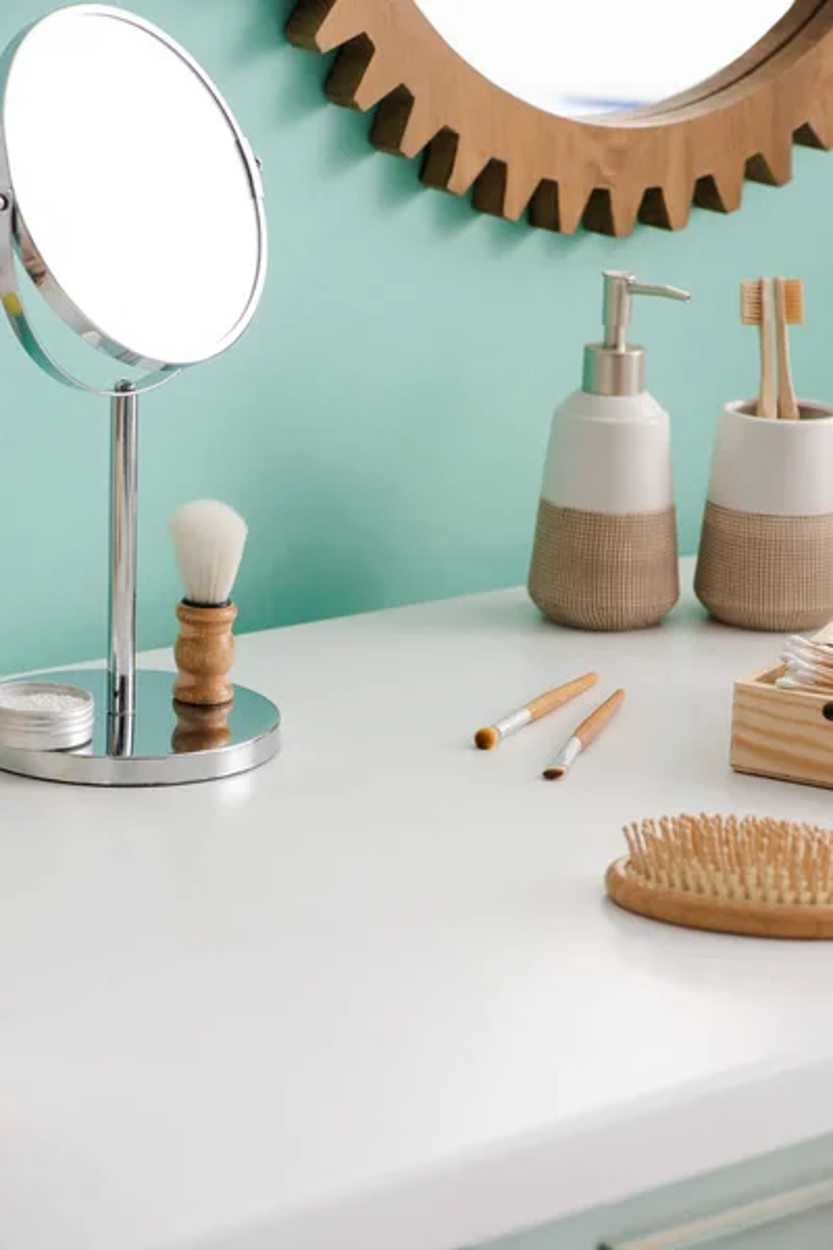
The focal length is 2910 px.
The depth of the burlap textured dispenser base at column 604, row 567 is 165 cm.
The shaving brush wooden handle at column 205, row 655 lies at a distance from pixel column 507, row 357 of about 40 cm.
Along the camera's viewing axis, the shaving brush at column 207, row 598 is 146 cm out.
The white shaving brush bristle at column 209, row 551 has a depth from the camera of 144 cm.
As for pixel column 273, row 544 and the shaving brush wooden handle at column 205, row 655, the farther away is pixel column 273, row 544.
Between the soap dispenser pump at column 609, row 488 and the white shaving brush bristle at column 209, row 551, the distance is 30 cm.
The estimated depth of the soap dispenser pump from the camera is 164 cm.
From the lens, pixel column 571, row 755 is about 144 cm away.
